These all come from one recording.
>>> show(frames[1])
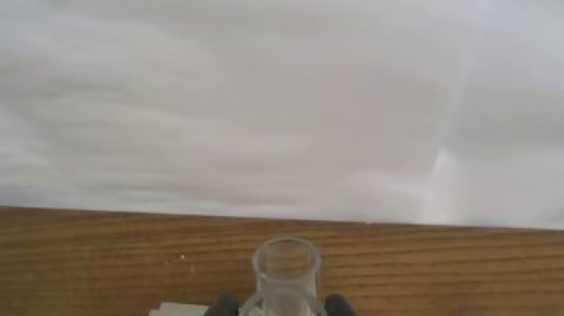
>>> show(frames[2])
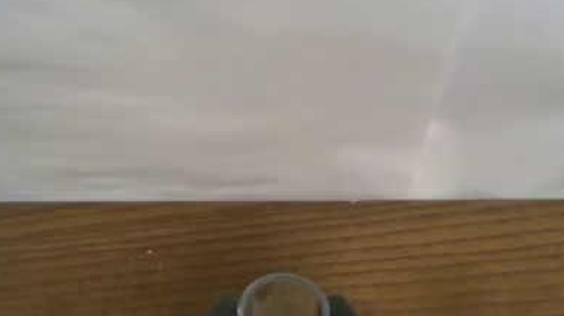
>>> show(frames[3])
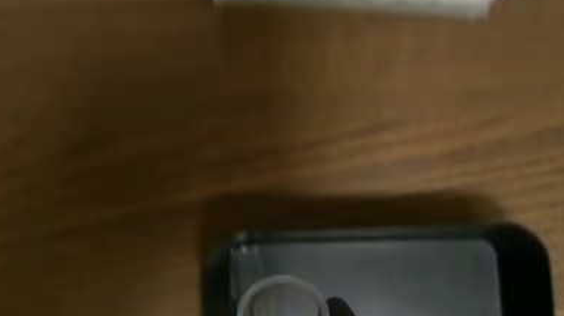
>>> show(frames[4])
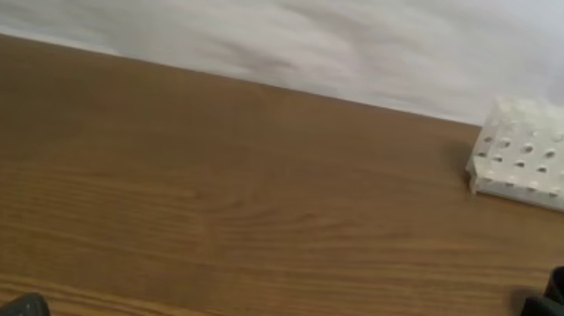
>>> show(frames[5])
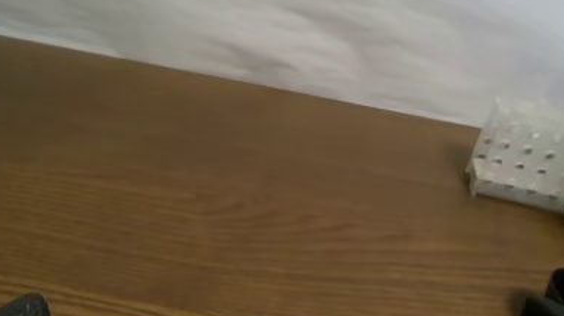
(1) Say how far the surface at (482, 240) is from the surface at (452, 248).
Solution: About 3.6 cm.
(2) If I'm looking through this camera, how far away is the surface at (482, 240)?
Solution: About 43.0 cm.
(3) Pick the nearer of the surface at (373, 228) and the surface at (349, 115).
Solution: The surface at (373, 228).
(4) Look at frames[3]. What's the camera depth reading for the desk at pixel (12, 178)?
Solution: About 30.5 cm.
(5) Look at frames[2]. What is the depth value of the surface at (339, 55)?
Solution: About 23.5 cm.
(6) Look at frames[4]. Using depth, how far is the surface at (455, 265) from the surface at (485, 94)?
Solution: About 31.2 cm.
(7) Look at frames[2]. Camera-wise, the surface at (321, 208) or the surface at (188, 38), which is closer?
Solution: The surface at (188, 38).
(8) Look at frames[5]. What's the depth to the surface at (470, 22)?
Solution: About 57.8 cm.
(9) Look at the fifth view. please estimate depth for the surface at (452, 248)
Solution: About 41.5 cm.
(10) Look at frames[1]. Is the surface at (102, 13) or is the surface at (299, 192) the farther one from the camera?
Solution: The surface at (299, 192).
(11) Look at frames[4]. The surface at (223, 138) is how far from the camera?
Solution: About 50.5 cm.
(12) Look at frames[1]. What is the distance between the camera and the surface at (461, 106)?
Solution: About 27.3 cm.
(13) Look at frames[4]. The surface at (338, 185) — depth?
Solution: About 46.5 cm.
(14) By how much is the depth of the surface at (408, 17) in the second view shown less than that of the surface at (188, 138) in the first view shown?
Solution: 7.1 cm.
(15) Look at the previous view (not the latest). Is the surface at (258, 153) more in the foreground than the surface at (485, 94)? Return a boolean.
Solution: True
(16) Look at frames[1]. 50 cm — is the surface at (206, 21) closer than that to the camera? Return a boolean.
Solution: True
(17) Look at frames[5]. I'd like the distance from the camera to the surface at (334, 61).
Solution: About 61.9 cm.
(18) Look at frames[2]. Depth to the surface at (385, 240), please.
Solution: About 27.3 cm.
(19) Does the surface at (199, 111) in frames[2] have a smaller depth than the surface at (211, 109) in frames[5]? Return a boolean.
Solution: True
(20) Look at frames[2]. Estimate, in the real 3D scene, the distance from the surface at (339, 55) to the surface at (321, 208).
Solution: About 9.9 cm.
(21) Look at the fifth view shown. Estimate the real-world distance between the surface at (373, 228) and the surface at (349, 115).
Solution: About 22.2 cm.
